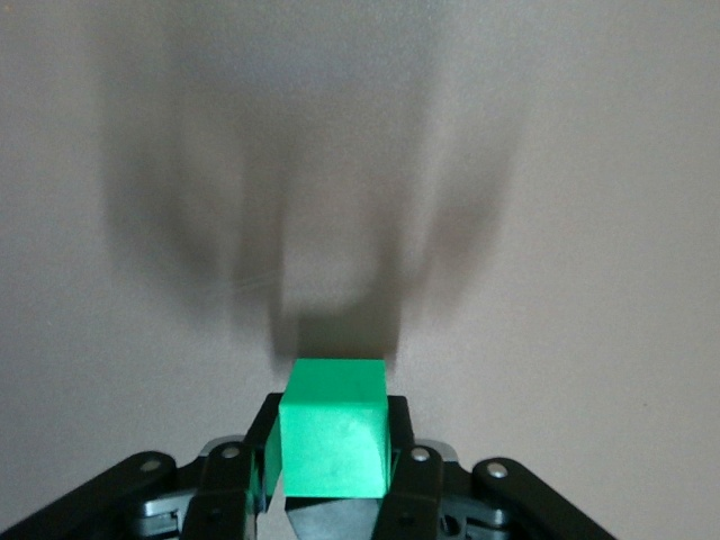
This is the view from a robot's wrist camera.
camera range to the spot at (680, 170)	15.5 cm.
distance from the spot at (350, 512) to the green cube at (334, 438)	2.9 cm.
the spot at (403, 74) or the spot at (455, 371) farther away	The spot at (455, 371).
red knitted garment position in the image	No red knitted garment in this image.
